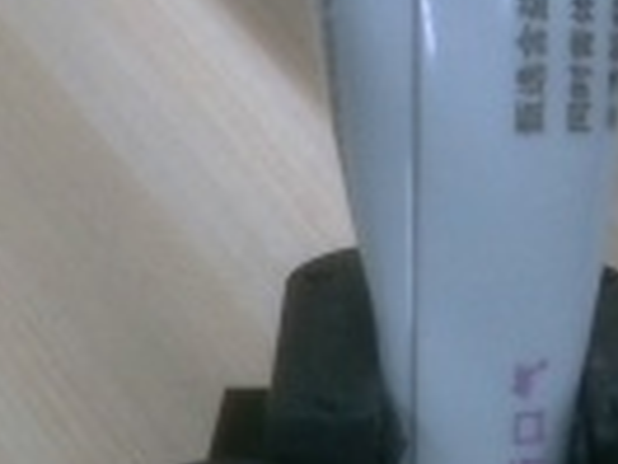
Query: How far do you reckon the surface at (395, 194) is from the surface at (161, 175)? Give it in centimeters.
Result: 14 cm
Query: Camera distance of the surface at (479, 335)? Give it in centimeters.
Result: 7 cm
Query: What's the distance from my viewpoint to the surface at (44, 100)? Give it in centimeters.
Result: 22 cm
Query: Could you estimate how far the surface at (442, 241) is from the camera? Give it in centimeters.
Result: 7 cm
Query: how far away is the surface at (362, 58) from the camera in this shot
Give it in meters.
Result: 0.07 m
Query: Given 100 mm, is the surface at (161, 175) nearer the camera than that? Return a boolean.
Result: false
